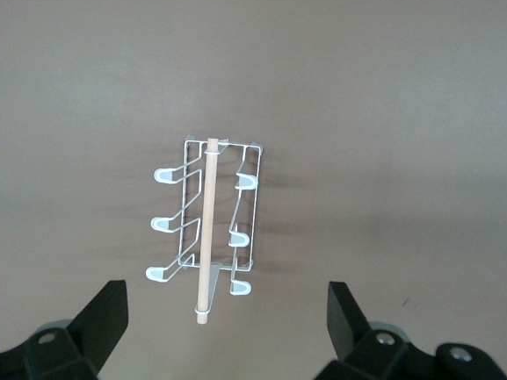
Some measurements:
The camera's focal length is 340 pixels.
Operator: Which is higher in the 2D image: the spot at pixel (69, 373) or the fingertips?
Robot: The fingertips are higher in the 2D image.
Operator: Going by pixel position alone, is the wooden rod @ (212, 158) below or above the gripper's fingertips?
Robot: The wooden rod @ (212, 158) appears above the gripper's fingertips in the image.
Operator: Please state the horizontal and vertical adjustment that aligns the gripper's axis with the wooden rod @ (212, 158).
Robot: Correction is 0.036 meters to the left and 0.057 meters up.
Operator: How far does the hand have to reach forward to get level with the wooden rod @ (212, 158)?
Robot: Roughly 0.271 meters ahead of the tips.
